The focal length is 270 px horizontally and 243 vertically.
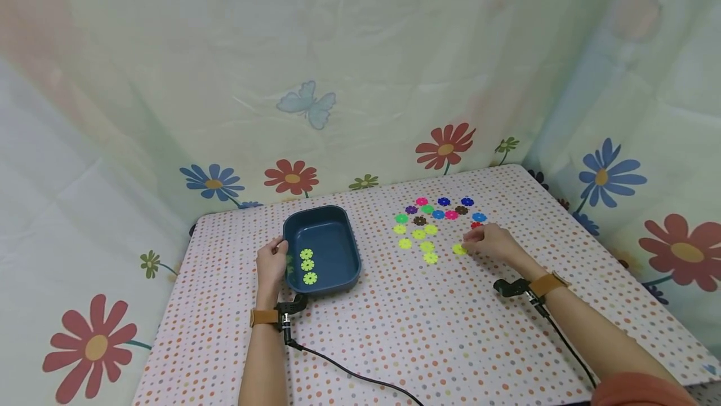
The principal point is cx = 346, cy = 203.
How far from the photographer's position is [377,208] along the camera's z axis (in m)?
0.760

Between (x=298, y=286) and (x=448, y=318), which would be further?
(x=298, y=286)

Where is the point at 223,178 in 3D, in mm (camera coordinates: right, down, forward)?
(-330, -75, 720)

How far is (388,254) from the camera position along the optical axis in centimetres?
65.0

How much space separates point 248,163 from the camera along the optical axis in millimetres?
696

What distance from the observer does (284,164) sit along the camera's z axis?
71.2cm

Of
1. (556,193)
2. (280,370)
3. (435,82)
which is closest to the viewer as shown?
(280,370)

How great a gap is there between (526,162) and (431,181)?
31.4 cm

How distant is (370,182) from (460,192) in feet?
0.853

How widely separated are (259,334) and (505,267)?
522mm

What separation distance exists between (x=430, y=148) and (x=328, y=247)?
0.398 meters

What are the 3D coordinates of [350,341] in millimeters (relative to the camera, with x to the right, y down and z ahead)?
(9, 297, 523)

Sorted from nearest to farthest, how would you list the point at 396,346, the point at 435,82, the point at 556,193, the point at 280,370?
1. the point at 280,370
2. the point at 396,346
3. the point at 435,82
4. the point at 556,193

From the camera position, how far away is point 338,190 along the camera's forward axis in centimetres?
82.6

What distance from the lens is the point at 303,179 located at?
2.526 ft

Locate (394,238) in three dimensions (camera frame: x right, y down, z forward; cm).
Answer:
(12.2, 9.7, 67.9)

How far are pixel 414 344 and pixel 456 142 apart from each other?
0.542 m

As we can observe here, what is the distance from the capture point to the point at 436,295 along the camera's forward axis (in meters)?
0.561

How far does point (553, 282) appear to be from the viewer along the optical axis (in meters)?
0.436

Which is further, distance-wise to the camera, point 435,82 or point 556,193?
point 556,193

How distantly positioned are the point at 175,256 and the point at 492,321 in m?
0.768

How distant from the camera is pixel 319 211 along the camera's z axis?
2.405ft

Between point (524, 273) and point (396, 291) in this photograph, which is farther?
point (396, 291)
